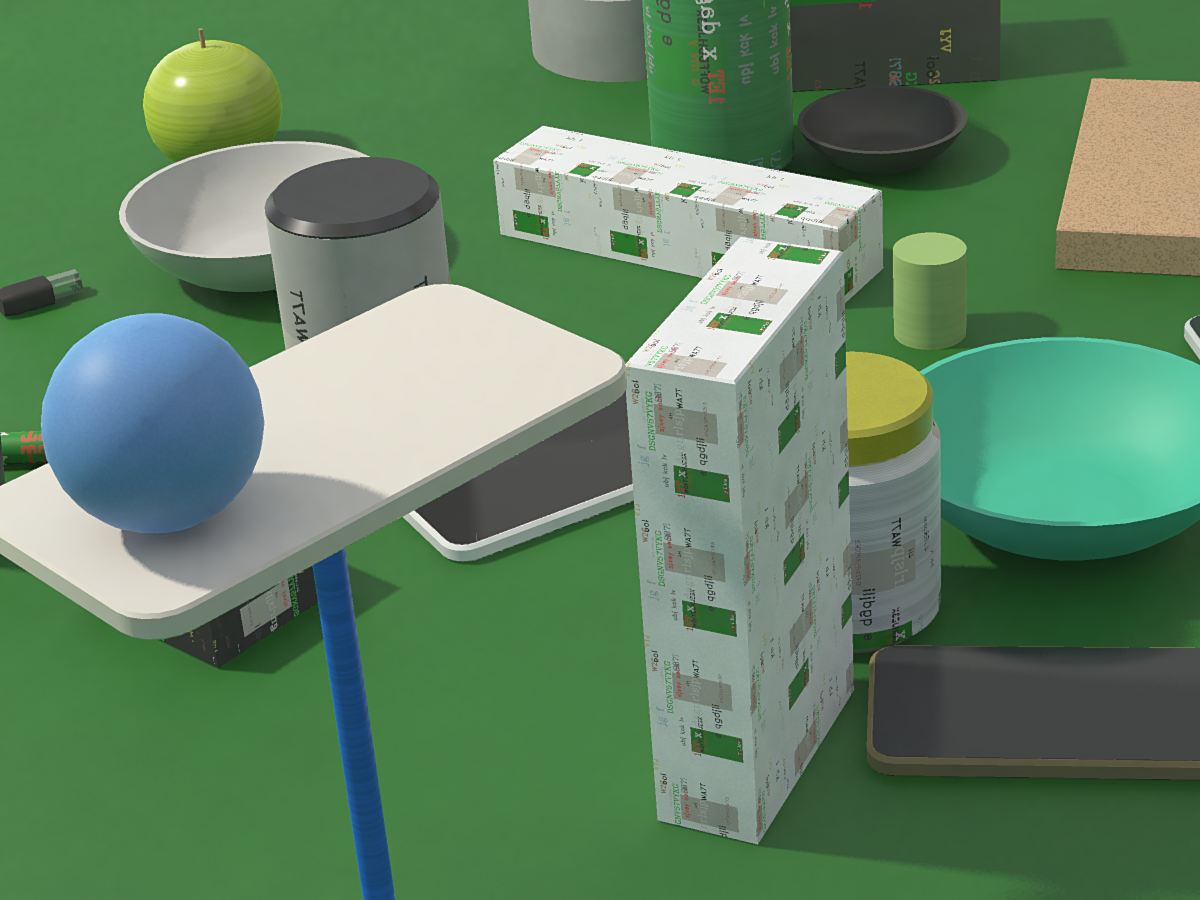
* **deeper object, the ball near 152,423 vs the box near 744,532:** The box.
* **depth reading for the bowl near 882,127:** 1.34 m.
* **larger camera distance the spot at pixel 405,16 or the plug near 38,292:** The spot at pixel 405,16.
